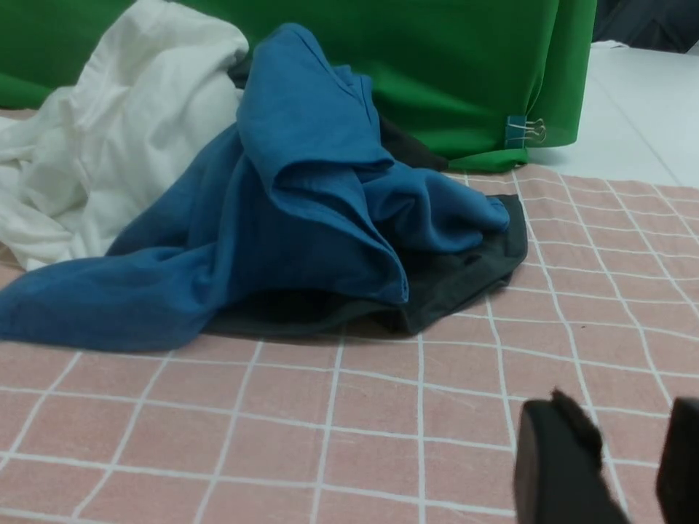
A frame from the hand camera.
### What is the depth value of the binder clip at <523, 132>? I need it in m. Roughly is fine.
approx. 0.66 meters

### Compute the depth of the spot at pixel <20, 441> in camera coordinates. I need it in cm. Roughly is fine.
approx. 33 centimeters

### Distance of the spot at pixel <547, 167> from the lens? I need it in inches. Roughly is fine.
approx. 27 inches

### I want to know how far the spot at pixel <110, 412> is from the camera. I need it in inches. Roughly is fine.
approx. 14 inches

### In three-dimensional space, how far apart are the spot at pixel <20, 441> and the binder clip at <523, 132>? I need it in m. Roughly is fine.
approx. 0.52 meters

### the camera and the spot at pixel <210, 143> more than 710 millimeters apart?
no

